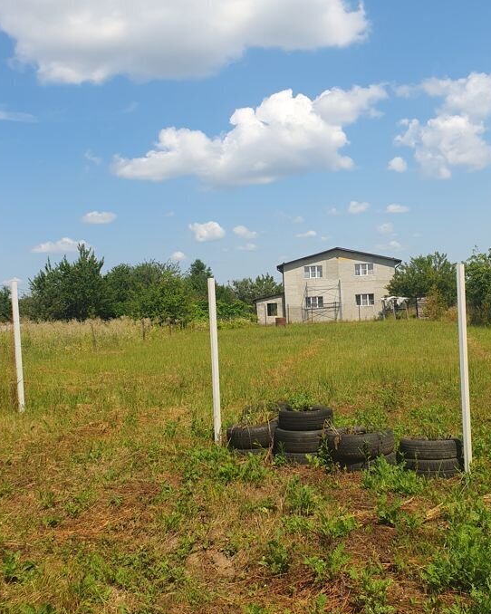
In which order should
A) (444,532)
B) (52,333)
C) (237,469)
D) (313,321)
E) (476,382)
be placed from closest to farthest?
(444,532) → (237,469) → (476,382) → (52,333) → (313,321)

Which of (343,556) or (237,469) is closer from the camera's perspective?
(343,556)

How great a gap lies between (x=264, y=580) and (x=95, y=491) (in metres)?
2.32

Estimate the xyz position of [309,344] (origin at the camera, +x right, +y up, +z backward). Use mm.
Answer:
(2376, -1395, -21781)

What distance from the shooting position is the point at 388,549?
406 cm

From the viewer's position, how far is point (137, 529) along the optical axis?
4667mm

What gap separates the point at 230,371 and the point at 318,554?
9.44m

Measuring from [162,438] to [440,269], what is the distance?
54085 millimetres

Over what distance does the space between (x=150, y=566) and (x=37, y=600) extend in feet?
2.45

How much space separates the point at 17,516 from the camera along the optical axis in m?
5.06

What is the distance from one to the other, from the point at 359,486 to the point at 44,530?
8.76ft

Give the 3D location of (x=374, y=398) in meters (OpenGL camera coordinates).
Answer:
(2.03, -1.43, -9.18)

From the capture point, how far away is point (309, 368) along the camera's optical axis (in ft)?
44.5

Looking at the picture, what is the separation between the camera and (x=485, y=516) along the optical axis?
4333 mm

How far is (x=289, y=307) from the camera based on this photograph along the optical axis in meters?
53.9

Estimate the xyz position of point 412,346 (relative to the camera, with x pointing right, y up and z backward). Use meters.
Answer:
(5.20, -1.23, -18.14)

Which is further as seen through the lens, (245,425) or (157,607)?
(245,425)

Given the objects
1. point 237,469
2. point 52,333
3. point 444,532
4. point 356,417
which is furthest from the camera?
point 52,333

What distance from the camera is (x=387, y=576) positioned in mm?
3735

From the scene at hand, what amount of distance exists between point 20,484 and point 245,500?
2351mm

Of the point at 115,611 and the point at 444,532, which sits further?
the point at 444,532

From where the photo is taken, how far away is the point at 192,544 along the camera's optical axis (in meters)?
4.33

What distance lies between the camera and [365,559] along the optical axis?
12.9 ft
